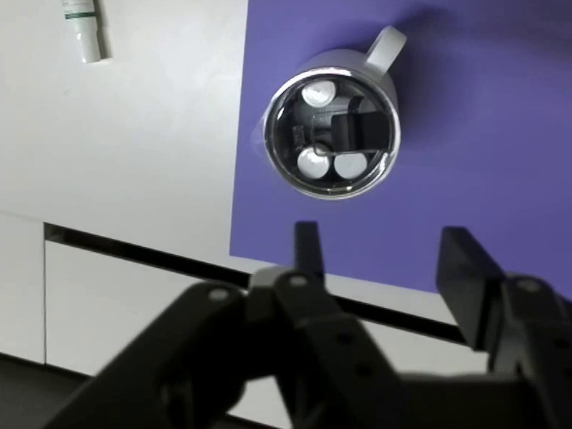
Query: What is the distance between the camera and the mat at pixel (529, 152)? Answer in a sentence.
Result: The distance from the camera to the mat at pixel (529, 152) is 16.2 inches.
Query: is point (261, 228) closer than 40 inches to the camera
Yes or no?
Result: yes
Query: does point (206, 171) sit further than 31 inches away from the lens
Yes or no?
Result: no
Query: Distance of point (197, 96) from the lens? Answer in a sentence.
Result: In this image, the depth of point (197, 96) is roughly 17.3 inches.
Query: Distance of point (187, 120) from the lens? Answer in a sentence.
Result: Point (187, 120) lies at roughly 17.7 inches from the camera.
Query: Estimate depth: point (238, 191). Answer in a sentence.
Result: From the lens, point (238, 191) is about 18.3 inches away.
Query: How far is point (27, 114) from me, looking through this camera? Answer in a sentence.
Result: From where the picture was taken, point (27, 114) is about 18.6 inches away.
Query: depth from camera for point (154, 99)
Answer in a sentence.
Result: As far as I can tell, point (154, 99) is 17.5 inches from the camera.
